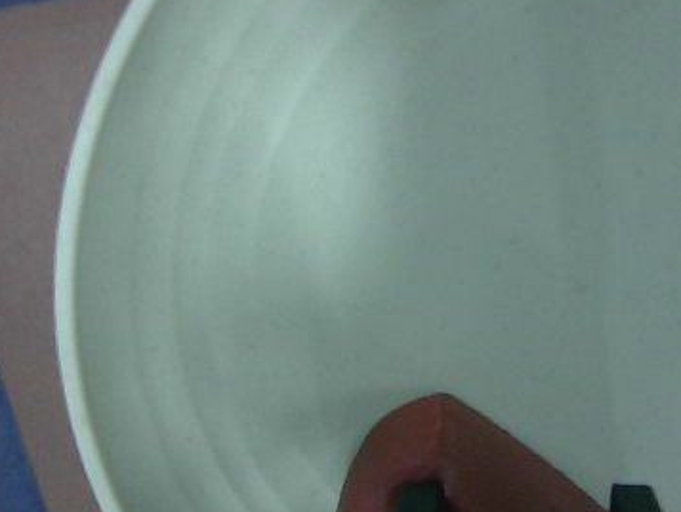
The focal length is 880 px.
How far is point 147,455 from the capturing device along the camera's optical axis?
0.557 ft

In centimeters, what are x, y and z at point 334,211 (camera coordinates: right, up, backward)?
(-0.1, 0.9, -17.5)

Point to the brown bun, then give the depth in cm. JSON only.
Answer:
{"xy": [453, 457], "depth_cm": 16.4}

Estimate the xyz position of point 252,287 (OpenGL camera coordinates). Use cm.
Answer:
(-1.7, -0.6, -17.7)

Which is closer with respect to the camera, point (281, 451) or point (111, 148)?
point (111, 148)

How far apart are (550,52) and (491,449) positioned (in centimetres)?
7.9

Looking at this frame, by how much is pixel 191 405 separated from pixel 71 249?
39 mm

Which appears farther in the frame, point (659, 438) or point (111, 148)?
point (659, 438)

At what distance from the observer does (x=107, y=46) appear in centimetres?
17.0

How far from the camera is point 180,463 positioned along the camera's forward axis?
174 mm

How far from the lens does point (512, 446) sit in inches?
7.08

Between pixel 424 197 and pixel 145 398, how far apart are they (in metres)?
0.06

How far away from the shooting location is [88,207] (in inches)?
6.21

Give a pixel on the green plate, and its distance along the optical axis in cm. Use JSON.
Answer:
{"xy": [601, 128], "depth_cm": 16.9}

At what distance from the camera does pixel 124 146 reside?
15.8 centimetres

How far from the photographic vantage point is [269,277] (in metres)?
0.18

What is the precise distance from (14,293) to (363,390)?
7.2 cm

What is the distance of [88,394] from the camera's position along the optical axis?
6.37 inches
